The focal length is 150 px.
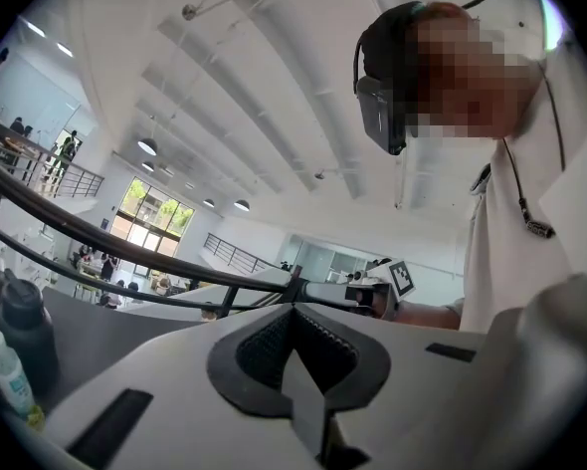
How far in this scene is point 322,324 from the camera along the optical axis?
82 millimetres

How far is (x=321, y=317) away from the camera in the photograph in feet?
0.298

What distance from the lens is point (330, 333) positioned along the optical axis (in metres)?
0.074

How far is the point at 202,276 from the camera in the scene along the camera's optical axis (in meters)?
0.629

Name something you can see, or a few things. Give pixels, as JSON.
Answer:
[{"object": "clear bottle", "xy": [0, 373]}, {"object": "dark bottle", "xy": [23, 324]}]

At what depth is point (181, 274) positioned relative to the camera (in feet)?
1.804

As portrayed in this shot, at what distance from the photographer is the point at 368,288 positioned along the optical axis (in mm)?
229

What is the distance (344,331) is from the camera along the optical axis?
0.235ft

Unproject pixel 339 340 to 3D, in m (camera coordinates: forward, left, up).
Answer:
(0.067, -0.024, -0.054)

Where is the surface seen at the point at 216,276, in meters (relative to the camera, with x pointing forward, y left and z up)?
(0.696, 0.385, -0.209)

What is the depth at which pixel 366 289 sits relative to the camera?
229mm
